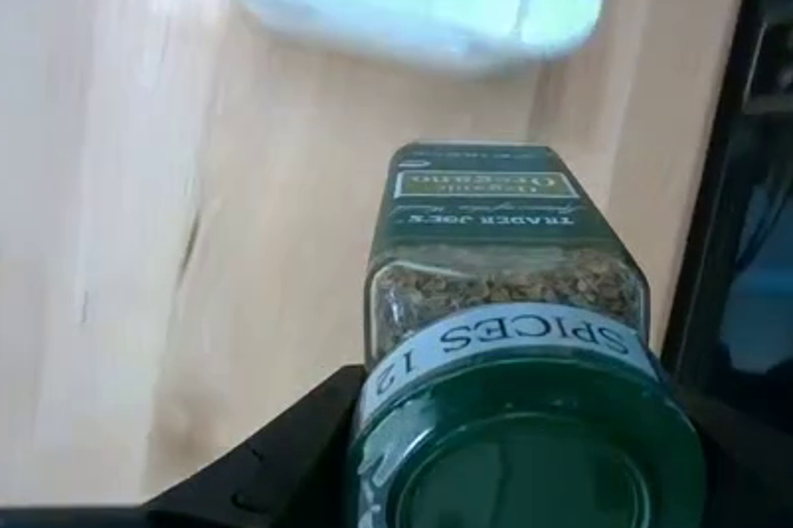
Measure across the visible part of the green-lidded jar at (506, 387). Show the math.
Real size ≈ 3.6 cm
Endpoints: (364, 387), (667, 387)
Apparent size = 667 - 364 = 303 px
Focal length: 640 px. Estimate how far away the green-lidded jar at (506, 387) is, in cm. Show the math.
Distance from the camera = focal length * real size / apparent size = 640 * 3.6 / 303 = 7.6 cm
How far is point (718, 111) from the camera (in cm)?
31.4
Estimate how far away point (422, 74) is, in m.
0.284
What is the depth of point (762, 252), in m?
0.323
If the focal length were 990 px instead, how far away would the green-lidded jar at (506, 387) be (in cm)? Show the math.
Distance from the camera = focal length * real size / apparent size = 990 * 3.6 / 303 = 11.8 cm
